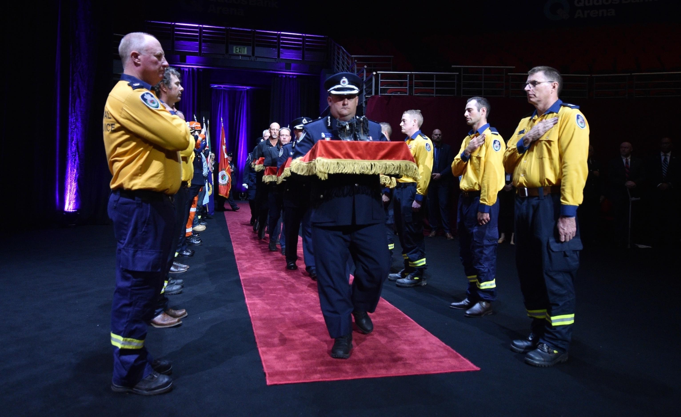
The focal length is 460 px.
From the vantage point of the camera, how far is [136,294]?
211 cm

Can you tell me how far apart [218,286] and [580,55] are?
11.5 meters

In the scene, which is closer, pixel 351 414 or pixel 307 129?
pixel 351 414

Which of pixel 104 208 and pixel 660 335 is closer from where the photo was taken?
pixel 660 335

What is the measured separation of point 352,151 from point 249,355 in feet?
4.31

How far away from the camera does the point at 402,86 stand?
400 inches

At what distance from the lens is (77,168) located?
28.2 ft

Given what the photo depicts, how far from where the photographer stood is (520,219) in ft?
9.15

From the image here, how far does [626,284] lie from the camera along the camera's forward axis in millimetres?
4758

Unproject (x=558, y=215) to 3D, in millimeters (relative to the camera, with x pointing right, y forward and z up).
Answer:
(1236, 2615, -41)

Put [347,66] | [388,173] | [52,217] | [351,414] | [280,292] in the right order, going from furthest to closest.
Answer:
[347,66], [52,217], [280,292], [388,173], [351,414]

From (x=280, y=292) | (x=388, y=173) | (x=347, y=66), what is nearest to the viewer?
(x=388, y=173)

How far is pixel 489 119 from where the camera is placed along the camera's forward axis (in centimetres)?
868

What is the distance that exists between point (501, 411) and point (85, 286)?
12.3 feet

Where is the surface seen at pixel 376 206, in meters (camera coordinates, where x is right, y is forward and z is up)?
(0.22, 2.76, 0.01)

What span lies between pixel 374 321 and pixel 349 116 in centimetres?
151

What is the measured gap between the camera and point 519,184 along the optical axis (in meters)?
2.77

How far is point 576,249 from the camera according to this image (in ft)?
8.53

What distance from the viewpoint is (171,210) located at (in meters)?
2.26

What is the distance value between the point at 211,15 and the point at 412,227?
11543 millimetres

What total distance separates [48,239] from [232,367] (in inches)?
234

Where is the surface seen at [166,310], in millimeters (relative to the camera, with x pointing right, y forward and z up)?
(-1260, 3344, -740)

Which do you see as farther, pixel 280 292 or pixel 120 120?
pixel 280 292
